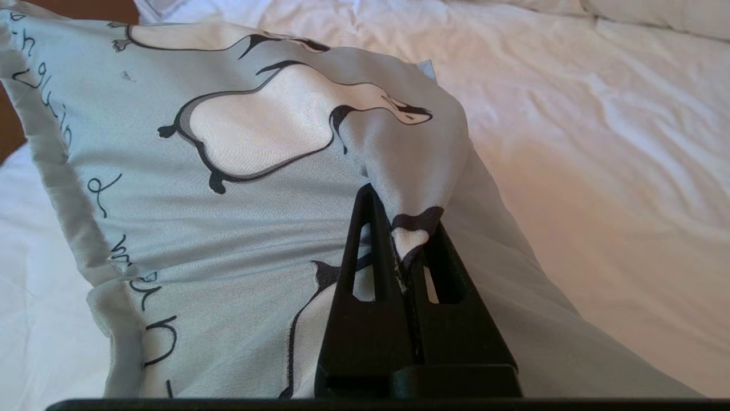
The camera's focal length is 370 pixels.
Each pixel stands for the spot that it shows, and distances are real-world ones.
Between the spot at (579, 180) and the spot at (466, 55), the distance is 0.353 m.
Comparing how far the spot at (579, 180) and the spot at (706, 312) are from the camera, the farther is the spot at (579, 180).
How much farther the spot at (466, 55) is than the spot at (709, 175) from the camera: 0.192 m.
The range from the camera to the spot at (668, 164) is 0.563 m.
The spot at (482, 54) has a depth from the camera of 0.745 m.
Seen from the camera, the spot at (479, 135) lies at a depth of 0.596 m.
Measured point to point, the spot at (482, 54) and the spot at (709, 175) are 0.432 m apart.
